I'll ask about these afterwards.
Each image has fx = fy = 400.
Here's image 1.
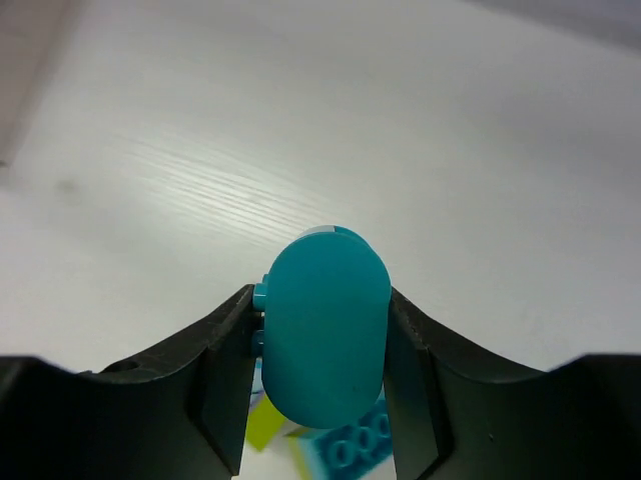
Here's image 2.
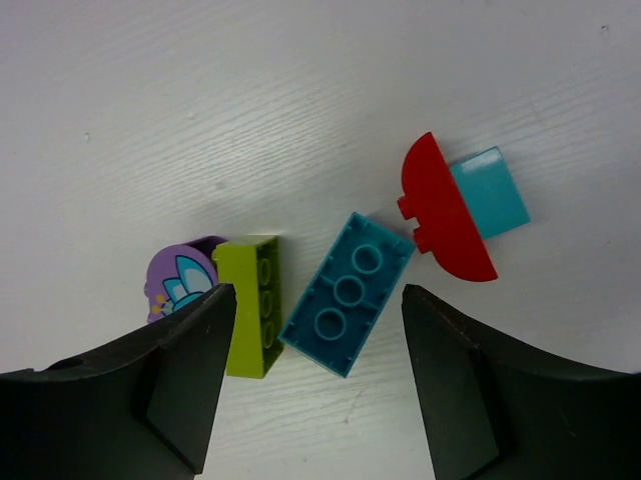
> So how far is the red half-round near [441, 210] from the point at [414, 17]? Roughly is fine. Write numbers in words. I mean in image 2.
Four inches.
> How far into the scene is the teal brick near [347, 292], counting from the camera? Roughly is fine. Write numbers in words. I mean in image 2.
Six inches.
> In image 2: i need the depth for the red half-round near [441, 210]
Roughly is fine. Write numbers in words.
Six inches.
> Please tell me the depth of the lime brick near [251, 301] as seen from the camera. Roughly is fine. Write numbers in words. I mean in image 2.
Seven inches.
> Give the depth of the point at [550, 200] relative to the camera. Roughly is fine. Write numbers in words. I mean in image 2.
Seven inches.
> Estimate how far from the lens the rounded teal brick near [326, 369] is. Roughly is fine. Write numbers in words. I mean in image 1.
Five inches.
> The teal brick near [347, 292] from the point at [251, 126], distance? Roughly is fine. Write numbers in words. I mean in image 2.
Four inches.
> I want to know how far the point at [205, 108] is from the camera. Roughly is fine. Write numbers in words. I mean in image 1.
Eleven inches.
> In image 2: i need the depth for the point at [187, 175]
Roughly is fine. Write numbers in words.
Eight inches.
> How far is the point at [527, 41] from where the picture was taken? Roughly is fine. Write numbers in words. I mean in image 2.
Six inches.
